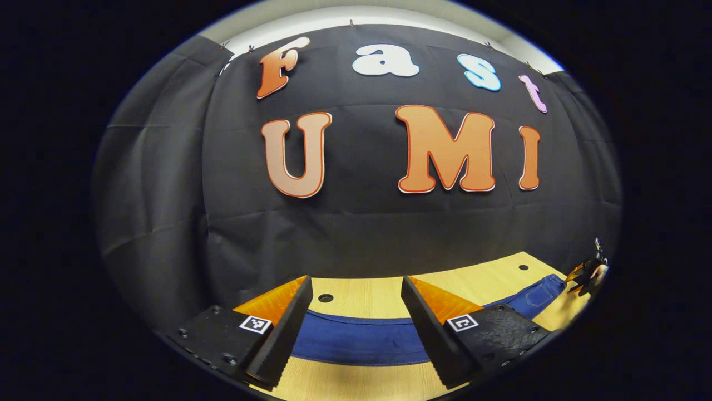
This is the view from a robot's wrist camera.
Question: camera to the table at pixel (356, 298) distance pls
Answer: Its depth is about 56 centimetres.

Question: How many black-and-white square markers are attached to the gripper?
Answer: Two markers

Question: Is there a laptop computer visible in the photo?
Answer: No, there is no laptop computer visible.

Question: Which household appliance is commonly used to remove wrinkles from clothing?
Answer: An iron

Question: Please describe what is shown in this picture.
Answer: A fisheye view shows two gripper fingers above a light wooden table with blue fabric on it, facing a black cloth backdrop decorated with large colourful letters.

